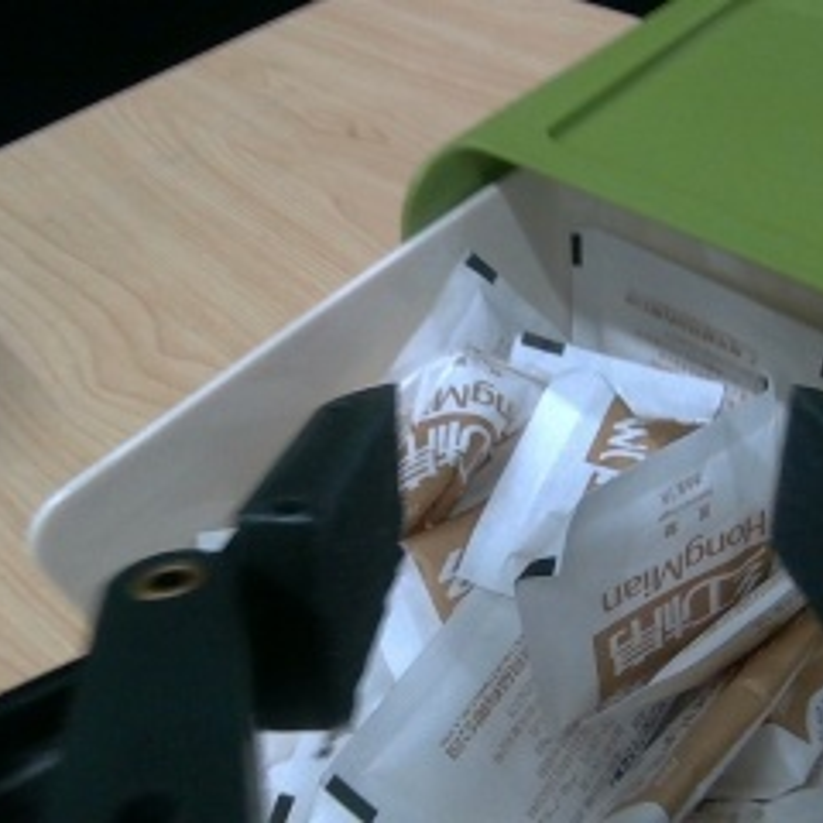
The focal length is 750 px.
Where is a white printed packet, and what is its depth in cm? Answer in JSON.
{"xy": [660, 557], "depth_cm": 12.1}
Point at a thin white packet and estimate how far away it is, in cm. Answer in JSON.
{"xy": [660, 317], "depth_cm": 17.7}
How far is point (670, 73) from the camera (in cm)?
16.7
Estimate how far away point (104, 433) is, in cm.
26.5
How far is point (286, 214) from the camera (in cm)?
34.5
